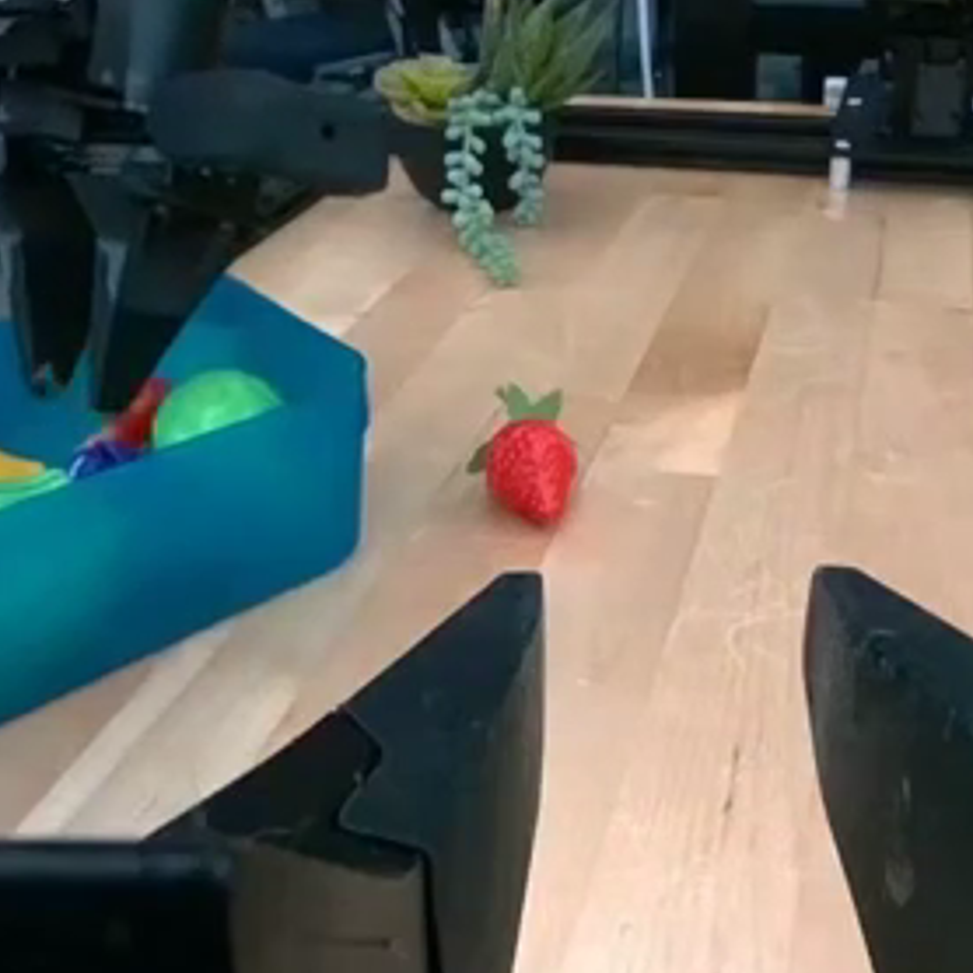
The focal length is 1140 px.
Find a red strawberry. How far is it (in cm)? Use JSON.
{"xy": [530, 460], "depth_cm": 37.9}
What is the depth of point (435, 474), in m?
0.41
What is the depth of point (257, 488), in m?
0.33
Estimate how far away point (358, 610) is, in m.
0.34
